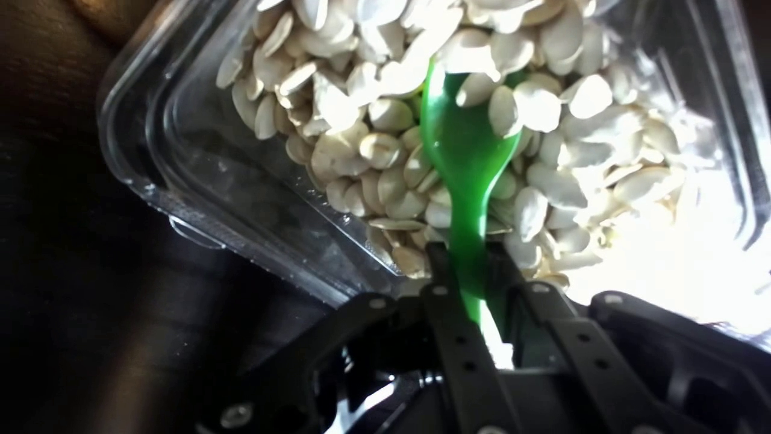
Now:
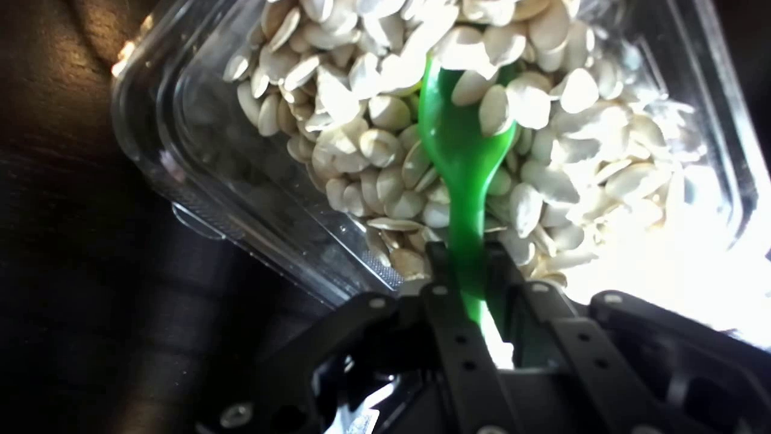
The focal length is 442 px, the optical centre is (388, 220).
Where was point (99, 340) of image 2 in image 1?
[99, 313]
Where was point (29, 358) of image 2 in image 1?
[30, 327]
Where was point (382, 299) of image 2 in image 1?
on the gripper
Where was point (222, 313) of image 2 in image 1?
[221, 292]
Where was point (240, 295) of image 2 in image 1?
[239, 276]
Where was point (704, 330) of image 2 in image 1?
on the gripper
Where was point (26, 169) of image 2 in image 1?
[20, 152]
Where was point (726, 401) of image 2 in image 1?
on the gripper
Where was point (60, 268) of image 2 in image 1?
[59, 246]
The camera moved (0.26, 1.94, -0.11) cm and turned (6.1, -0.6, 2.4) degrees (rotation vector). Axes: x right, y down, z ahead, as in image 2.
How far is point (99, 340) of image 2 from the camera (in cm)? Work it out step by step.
Match in image 1: (99, 313)
Lens distortion: small
Without the rotation = (99, 313) rotated by (-6.1, 0.6, -2.4) degrees = (102, 375)
Parallax in y = 375 - 340 = 35 px
Pixels from centre = 375 - 220 = 155 px
Depth = (focal length * move down - pixels from centre * move ahead) / parallax = (442 * 1.94 - 155 * (-0.11)) / 35 = (857.48 - (-17.05)) / 35 = 874.53 / 35 = 25.0 cm
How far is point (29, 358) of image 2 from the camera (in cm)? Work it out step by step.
Match in image 1: (30, 327)
Lens distortion: small
Without the rotation = (30, 327) rotated by (-6.1, 0.6, -2.4) degrees = (31, 393)
Parallax in y = 393 - 358 = 35 px
Pixels from centre = 393 - 220 = 173 px
Depth = (focal length * move down - pixels from centre * move ahead) / parallax = (442 * 1.94 - 173 * (-0.11)) / 35 = (857.48 - (-19.03)) / 35 = 876.51 / 35 = 25.0 cm
